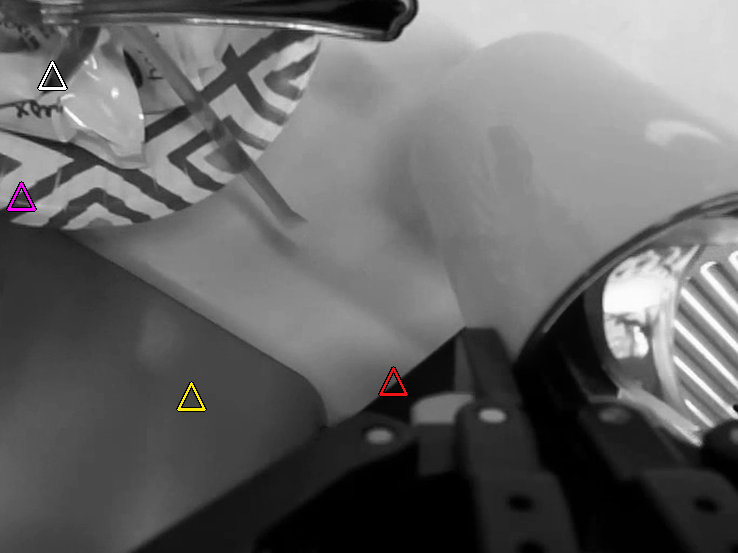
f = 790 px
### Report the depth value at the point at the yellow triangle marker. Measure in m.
0.290 m

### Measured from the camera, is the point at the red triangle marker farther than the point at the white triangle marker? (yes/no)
yes

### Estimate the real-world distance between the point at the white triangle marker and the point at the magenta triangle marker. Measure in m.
0.042 m

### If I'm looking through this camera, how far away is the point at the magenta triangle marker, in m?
0.248 m

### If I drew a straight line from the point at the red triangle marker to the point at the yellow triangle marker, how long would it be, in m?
0.113 m

